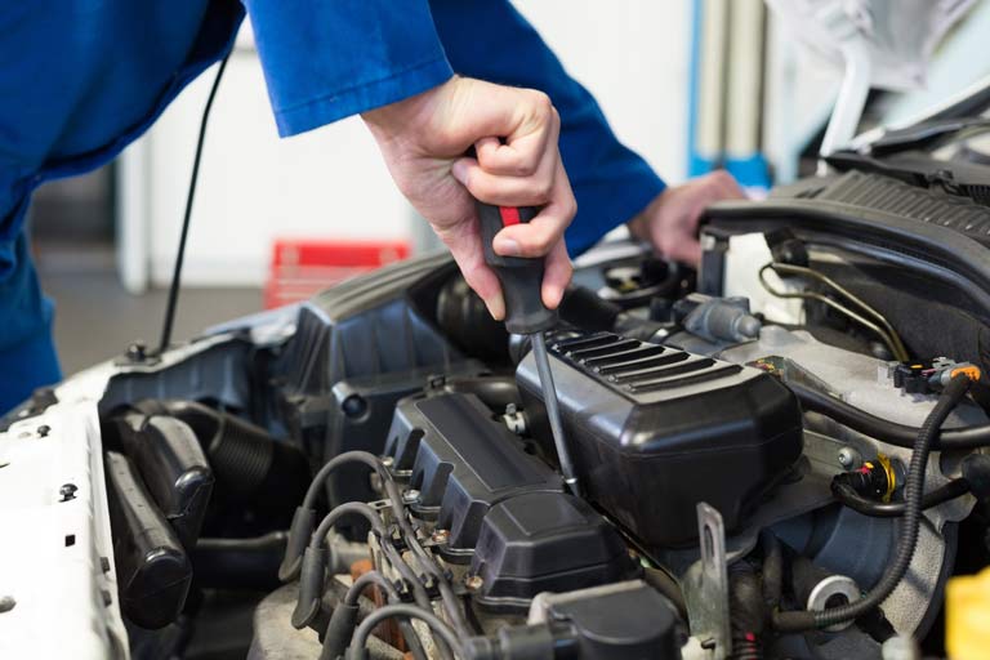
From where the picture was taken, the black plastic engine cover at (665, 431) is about 103cm away.
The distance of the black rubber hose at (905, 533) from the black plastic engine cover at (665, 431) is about 17cm.
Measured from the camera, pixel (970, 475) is 106cm away.
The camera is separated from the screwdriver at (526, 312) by 115cm.
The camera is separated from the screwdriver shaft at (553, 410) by 114cm.
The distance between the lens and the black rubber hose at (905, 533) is 103cm.
